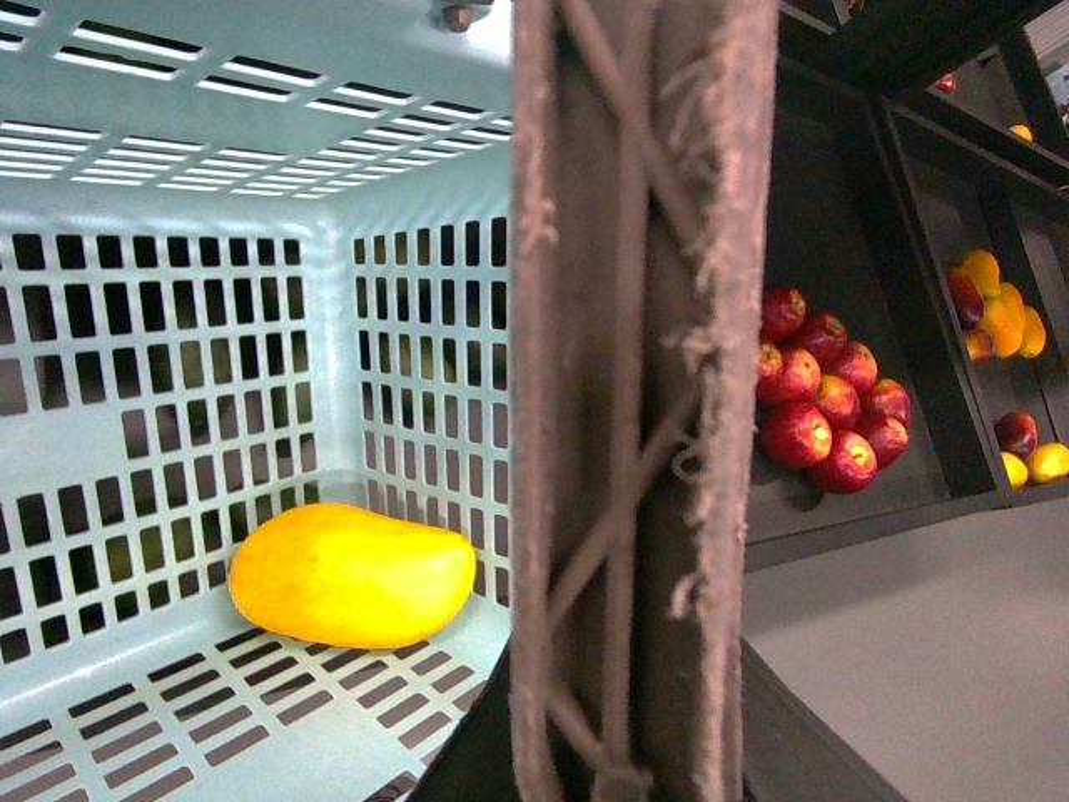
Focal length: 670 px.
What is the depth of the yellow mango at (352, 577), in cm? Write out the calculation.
Real span ≈ 10.8 cm
Endpoints: (235, 554), (466, 600)
Apparent span = √((466 − 235)² + (600 − 554)²) = 236 px
Depth = focal length × real span / apparent span = 670 × 10.8 / 236 = 30.7 cm
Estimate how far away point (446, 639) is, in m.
0.301
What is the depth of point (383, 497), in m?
0.353
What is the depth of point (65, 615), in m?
0.275
